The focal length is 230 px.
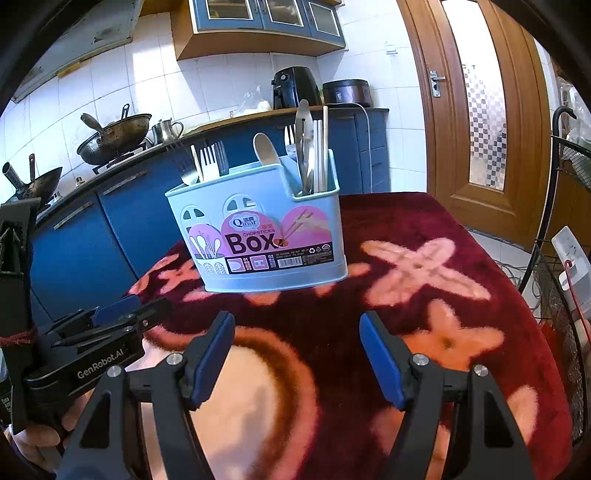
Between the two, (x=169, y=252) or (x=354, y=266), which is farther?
(x=169, y=252)

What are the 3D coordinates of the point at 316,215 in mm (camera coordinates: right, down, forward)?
(20, -40, 221)

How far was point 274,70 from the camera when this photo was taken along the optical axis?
3.730 ft

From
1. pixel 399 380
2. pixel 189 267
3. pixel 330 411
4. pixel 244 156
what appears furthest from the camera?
pixel 244 156

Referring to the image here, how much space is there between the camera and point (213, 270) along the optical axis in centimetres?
26.8

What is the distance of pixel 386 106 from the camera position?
1216 mm

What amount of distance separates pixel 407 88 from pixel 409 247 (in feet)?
4.658

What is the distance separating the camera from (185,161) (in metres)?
0.256

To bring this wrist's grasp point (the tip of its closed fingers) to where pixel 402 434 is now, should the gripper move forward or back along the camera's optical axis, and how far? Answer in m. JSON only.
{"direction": "back", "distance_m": 0.086}

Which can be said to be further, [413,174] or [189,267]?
[413,174]

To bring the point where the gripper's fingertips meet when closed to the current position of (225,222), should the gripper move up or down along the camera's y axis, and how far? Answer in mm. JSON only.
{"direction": "up", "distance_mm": 71}

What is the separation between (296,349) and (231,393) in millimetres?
66

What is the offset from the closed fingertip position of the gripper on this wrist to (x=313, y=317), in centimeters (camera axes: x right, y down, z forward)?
(1.5, 2.2, 8.1)

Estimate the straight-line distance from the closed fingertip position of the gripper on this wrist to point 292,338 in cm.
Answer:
7.4

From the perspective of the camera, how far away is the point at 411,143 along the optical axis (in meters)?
1.244

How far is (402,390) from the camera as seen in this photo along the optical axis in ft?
0.203

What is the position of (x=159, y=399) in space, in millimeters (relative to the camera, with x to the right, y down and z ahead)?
(-43, 45, 51)

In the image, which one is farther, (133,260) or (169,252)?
(133,260)

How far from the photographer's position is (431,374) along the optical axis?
0.203 ft

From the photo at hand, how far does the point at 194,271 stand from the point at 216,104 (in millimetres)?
1148

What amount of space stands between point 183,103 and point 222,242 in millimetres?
1150

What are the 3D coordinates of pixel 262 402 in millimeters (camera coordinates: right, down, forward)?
(-26, 110, 143)

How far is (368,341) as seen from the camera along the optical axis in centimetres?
10.1

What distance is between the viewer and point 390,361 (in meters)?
0.074

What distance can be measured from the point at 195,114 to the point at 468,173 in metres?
1.648

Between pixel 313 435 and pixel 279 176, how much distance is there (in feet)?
0.694

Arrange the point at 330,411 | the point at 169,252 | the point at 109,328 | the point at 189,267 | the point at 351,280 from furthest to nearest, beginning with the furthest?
the point at 169,252
the point at 189,267
the point at 351,280
the point at 330,411
the point at 109,328
